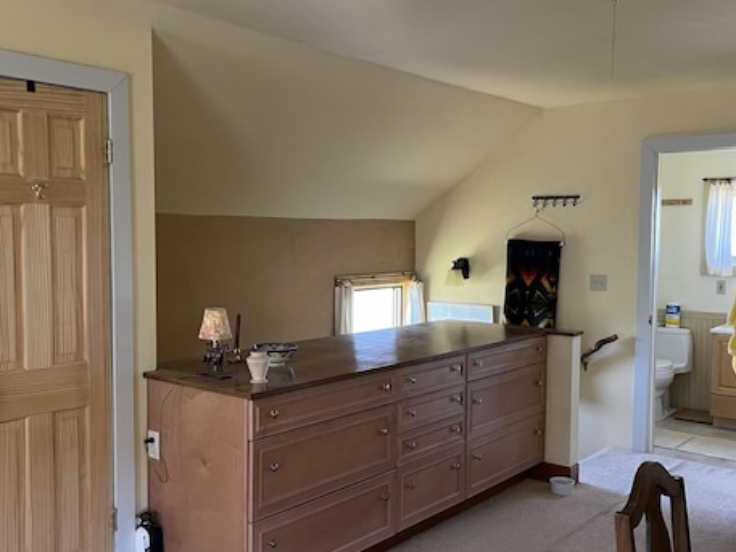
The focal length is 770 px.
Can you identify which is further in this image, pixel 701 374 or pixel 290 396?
pixel 701 374

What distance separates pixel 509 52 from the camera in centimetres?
358

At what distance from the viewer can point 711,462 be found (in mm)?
4809

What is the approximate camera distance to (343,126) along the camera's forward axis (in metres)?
4.16

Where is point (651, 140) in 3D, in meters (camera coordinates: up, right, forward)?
(0.81, 1.69, 4.73)

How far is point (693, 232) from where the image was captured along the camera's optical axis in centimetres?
603

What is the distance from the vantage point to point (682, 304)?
6.07m

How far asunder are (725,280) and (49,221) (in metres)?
4.99

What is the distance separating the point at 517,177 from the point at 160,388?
127 inches

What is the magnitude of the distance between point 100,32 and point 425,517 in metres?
2.40

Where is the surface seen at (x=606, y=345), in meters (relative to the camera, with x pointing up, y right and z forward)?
(-0.44, 1.50, 4.98)

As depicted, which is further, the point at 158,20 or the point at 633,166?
the point at 633,166

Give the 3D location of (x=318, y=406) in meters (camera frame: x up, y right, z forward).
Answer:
(-0.48, -0.19, 2.85)

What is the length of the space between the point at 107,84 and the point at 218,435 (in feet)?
4.28

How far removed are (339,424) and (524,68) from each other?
207 centimetres

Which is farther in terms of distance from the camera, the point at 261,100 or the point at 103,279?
the point at 261,100

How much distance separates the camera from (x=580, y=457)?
4.91 meters

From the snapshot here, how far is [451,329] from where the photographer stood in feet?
14.3

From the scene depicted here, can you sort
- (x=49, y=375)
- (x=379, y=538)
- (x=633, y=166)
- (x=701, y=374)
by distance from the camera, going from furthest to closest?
(x=701, y=374) → (x=633, y=166) → (x=379, y=538) → (x=49, y=375)

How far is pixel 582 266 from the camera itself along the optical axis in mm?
5086

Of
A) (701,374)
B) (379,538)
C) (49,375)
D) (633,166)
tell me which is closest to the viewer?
(49,375)

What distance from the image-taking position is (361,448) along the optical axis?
306 cm

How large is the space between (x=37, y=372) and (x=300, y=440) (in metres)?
0.94
